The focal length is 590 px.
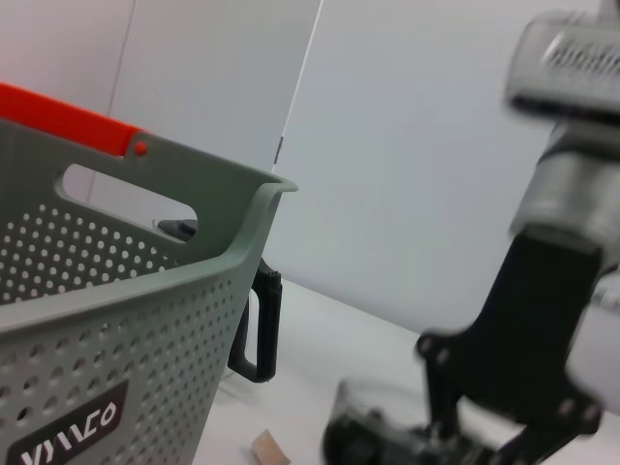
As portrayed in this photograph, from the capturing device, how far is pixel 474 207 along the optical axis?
31.33 inches

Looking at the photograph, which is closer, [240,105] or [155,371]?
[155,371]

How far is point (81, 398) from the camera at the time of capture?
0.200 m

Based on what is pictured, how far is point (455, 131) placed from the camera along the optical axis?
2.609 ft

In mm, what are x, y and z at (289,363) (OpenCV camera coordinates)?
(-14, 125, 576)

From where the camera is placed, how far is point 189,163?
38.2 centimetres

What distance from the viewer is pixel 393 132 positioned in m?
0.820

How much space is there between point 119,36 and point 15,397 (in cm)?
85.9

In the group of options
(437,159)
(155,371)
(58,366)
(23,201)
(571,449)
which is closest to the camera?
(58,366)

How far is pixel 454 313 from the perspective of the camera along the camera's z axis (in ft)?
2.675

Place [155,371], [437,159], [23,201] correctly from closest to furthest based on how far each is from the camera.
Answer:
[155,371] < [23,201] < [437,159]

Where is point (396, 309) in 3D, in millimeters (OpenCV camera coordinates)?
(132, 105, 839)

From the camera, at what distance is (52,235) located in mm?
411

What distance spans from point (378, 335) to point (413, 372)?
0.096 metres

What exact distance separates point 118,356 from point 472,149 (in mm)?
667

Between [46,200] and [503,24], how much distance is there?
614 mm

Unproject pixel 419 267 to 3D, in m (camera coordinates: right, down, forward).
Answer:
(0.162, 0.045, 0.824)

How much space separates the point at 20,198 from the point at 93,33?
0.566 meters

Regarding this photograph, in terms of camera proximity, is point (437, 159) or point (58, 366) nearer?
point (58, 366)

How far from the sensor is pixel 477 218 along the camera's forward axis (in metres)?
0.796

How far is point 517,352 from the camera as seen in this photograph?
304mm

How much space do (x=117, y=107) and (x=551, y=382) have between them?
0.825 m
